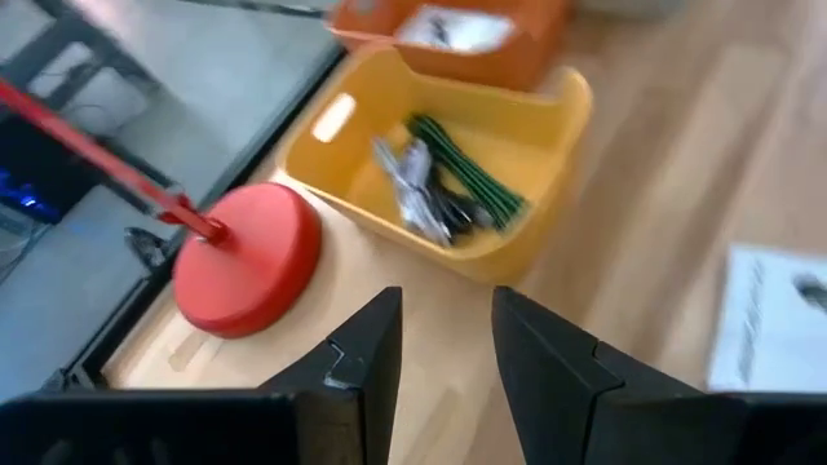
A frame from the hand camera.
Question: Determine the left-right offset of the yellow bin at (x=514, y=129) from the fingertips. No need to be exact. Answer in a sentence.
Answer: The arm's lateral step to align the jaws with the yellow bin at (x=514, y=129) is 7 cm to the right.

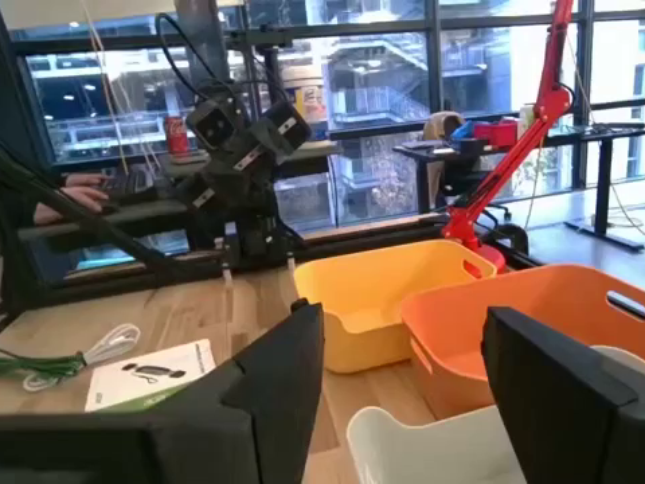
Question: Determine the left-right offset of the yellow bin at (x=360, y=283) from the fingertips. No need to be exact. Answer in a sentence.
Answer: The arm's lateral step to align the jaws with the yellow bin at (x=360, y=283) is 2 cm to the left.

